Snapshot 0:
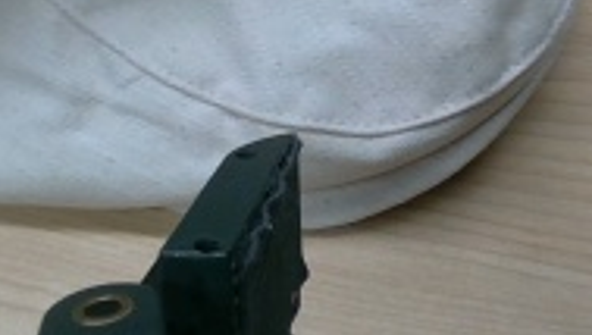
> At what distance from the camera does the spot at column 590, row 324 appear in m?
0.146
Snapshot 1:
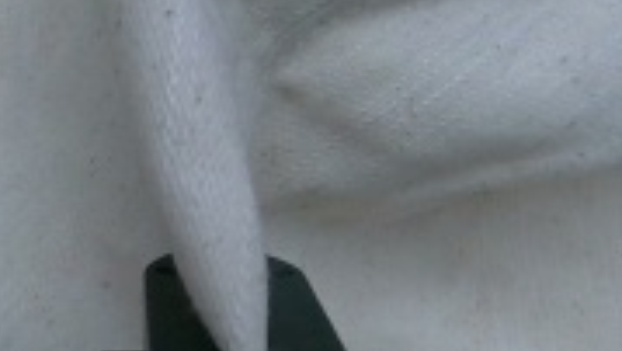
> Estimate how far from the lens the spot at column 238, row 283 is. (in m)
0.080
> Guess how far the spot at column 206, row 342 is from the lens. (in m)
0.082
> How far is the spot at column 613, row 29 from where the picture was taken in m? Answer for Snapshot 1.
0.126
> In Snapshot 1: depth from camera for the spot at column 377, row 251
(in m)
0.166
